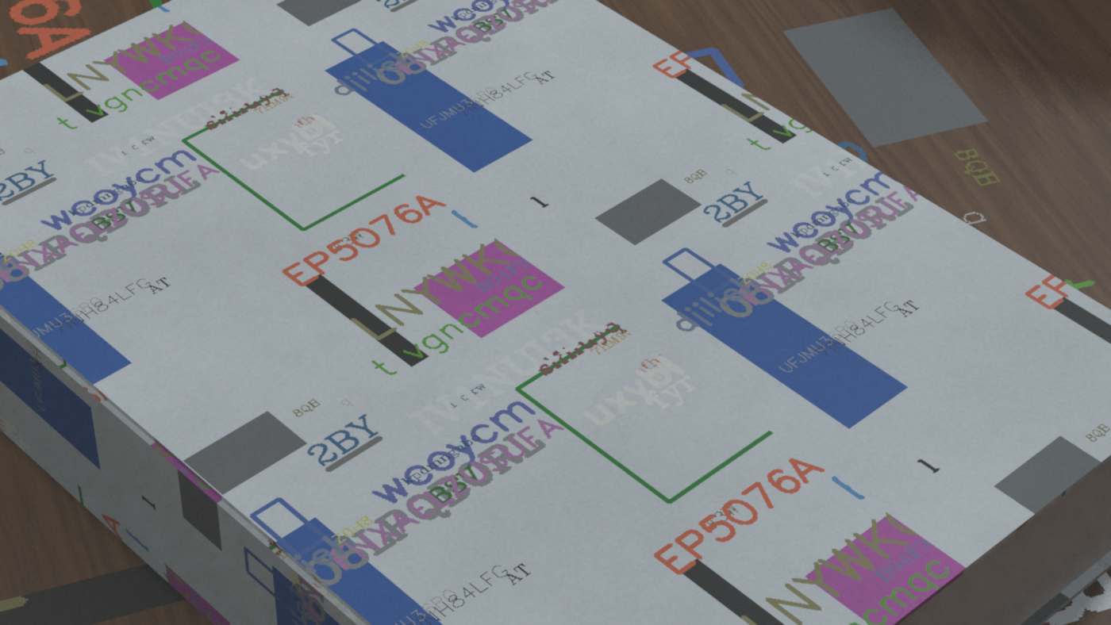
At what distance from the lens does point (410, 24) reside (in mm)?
469

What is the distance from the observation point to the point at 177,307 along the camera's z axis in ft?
1.33

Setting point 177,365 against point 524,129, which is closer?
point 177,365

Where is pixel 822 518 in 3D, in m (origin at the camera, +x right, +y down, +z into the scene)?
(0.041, 0.031, 0.371)

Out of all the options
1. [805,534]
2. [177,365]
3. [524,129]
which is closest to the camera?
[805,534]

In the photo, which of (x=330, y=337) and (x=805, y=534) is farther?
(x=330, y=337)

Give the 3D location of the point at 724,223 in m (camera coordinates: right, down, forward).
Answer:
(0.029, -0.016, 0.425)

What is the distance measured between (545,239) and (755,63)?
0.11 meters

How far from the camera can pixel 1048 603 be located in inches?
15.81

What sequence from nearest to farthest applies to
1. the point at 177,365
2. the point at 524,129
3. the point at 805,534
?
the point at 805,534, the point at 177,365, the point at 524,129

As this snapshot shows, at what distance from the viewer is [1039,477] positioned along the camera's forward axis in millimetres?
379

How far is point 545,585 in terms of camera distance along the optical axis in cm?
36.0

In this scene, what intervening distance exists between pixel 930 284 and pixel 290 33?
135mm

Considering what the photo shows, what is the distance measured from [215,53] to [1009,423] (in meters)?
0.17

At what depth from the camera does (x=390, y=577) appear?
361 millimetres

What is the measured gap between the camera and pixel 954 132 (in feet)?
1.64

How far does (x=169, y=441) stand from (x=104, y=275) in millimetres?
43

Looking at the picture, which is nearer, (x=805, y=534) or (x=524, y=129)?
(x=805, y=534)

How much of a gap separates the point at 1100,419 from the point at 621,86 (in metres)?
0.12

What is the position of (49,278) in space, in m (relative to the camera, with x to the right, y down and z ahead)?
(-0.085, -0.006, 0.411)

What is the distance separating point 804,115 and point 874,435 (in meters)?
0.13

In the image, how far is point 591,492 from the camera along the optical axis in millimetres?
375

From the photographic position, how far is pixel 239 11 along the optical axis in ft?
1.55
